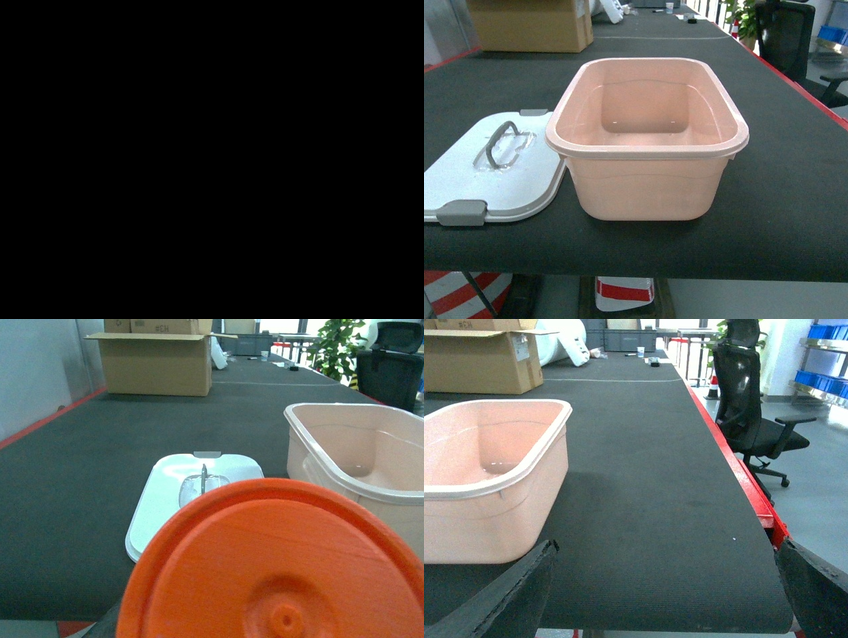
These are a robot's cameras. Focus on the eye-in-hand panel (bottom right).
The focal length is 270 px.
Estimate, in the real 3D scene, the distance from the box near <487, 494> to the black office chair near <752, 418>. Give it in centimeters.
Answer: 162.4 cm
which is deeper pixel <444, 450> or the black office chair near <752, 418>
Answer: the black office chair near <752, 418>
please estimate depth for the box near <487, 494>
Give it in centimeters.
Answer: 27.4 cm
